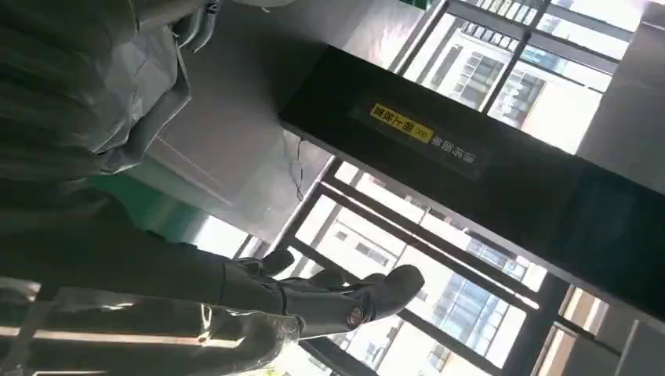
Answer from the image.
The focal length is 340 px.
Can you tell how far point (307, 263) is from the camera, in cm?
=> 248.0 centimeters
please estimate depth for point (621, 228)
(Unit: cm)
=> 37.6 centimeters
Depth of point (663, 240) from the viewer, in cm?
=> 36.7 centimeters
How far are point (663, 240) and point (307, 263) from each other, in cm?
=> 223.5 centimeters
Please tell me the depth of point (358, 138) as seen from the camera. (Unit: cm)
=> 45.9 centimeters
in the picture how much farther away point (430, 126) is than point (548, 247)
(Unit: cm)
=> 6.3 centimeters
